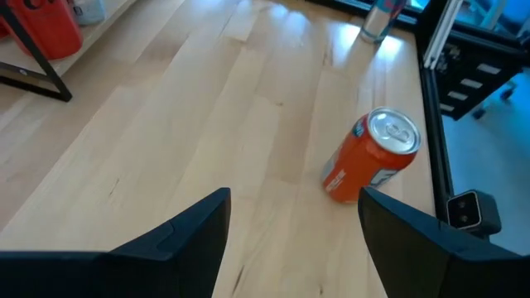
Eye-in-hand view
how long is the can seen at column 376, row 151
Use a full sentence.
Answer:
The actual length of the can seen at column 376, row 151 is close to 12 centimeters.
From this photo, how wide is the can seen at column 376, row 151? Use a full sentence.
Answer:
The breadth of the can seen at column 376, row 151 is about 6 centimeters.
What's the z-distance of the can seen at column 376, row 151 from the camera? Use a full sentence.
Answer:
The camera sees the can seen at column 376, row 151 at a depth of 25 centimeters.
